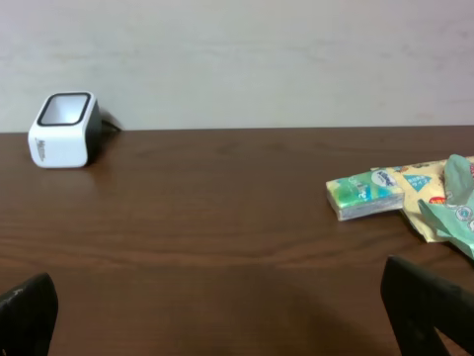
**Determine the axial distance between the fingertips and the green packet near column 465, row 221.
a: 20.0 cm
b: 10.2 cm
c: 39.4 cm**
a

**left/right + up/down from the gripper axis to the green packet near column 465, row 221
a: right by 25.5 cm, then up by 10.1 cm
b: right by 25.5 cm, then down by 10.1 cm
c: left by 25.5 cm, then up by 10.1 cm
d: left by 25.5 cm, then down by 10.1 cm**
b

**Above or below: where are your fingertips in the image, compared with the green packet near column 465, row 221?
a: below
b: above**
a

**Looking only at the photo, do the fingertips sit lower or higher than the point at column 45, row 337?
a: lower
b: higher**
b

